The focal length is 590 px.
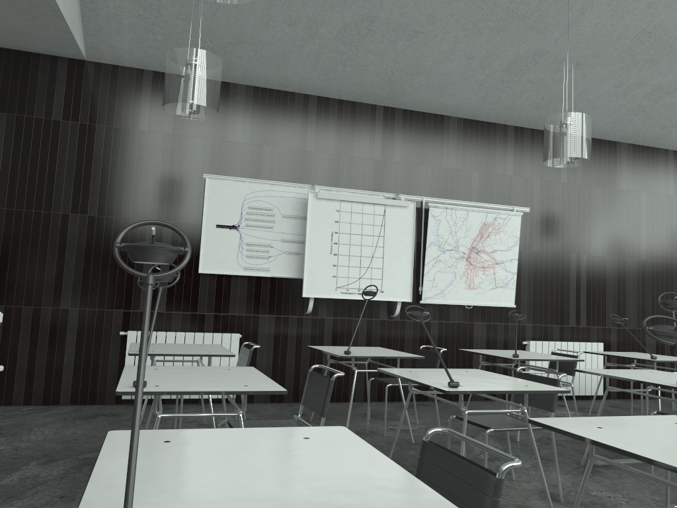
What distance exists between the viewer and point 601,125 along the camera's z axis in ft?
23.5

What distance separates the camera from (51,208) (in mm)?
5420

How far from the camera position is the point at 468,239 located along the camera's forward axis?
657 centimetres

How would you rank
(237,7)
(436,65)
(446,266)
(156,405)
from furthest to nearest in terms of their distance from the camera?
(446,266), (436,65), (237,7), (156,405)

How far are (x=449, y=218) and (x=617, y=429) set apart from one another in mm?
4622

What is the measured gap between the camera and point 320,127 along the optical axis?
6.32m

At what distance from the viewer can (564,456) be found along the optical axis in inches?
168

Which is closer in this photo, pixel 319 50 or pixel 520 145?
pixel 319 50

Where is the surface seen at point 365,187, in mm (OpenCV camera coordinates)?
(292, -725, 6397)

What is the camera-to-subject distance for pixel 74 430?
4410 mm

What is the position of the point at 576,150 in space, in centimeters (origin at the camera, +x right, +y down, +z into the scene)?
(185, -81, 457)

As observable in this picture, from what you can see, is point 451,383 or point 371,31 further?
point 371,31

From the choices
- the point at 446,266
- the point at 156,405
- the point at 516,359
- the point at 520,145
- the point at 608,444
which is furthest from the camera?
the point at 520,145

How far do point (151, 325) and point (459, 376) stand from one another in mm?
1726

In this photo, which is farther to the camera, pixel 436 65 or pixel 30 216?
pixel 436 65

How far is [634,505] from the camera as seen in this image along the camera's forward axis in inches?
129

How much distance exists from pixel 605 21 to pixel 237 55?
11.5ft

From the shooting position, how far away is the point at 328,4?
17.0ft

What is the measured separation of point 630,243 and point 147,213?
229 inches

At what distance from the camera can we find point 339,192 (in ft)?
20.5

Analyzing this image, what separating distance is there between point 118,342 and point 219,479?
4625 mm

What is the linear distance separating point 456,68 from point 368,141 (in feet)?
3.91

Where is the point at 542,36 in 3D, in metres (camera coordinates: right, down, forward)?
(1.97, -2.10, 5.66)
